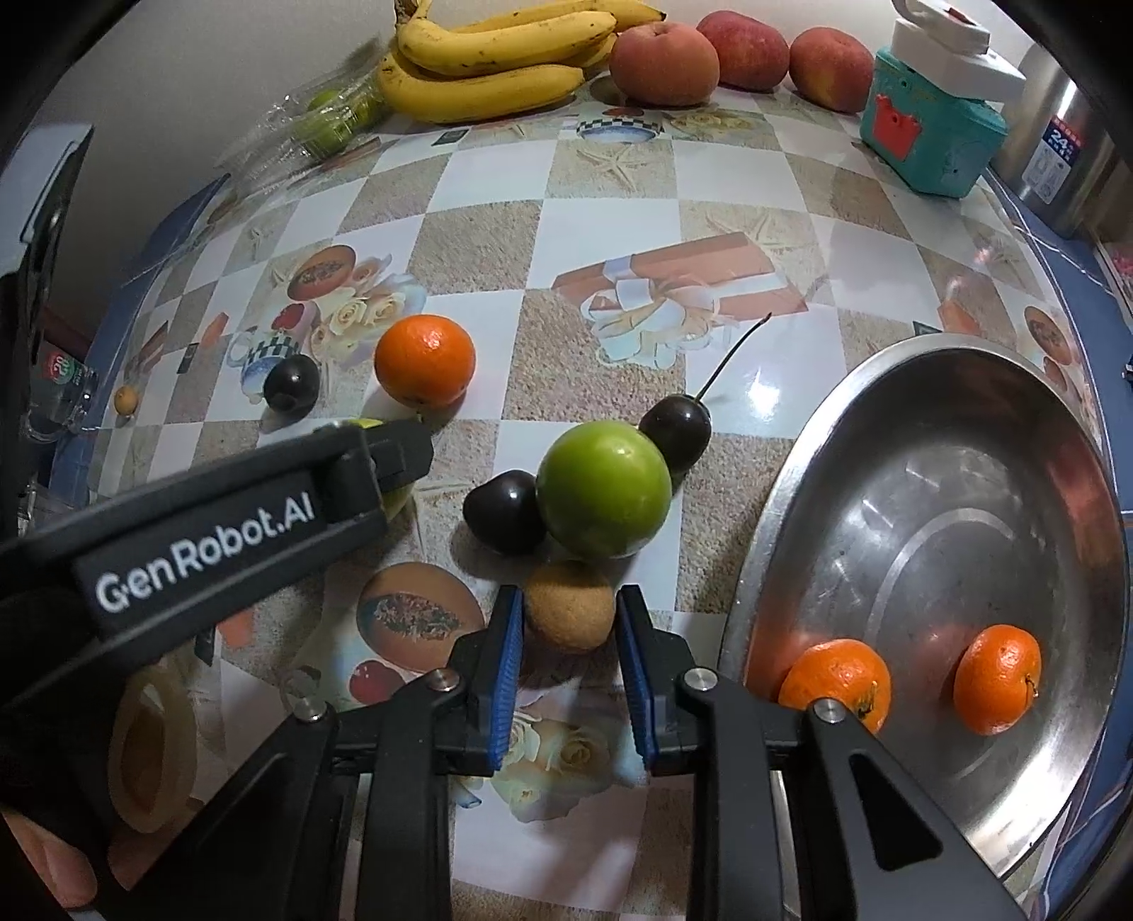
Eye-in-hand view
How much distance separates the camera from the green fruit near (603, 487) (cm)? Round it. 9 centimetres
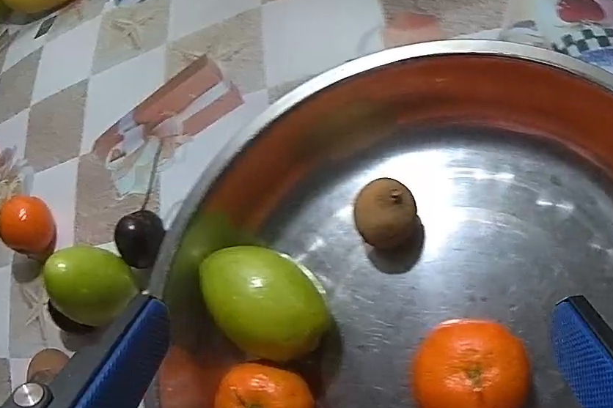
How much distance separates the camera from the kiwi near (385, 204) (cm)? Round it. 17 centimetres
